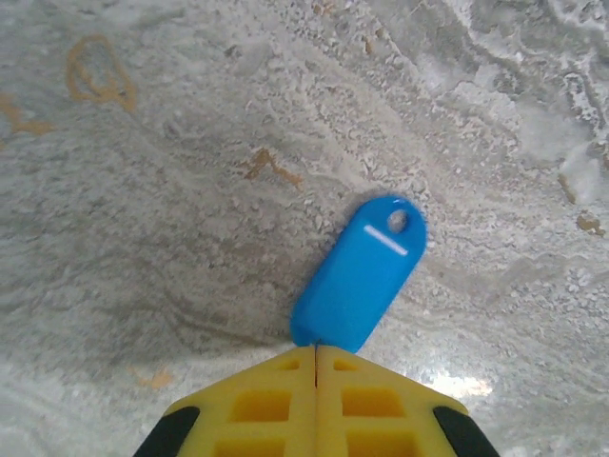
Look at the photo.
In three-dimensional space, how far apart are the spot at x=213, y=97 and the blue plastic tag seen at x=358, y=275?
About 5.7 centimeters
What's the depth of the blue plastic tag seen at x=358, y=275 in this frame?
About 9.9 centimeters
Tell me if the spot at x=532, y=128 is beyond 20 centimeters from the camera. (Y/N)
N
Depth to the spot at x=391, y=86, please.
About 9.4 centimeters
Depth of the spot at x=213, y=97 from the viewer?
About 8.7 centimeters
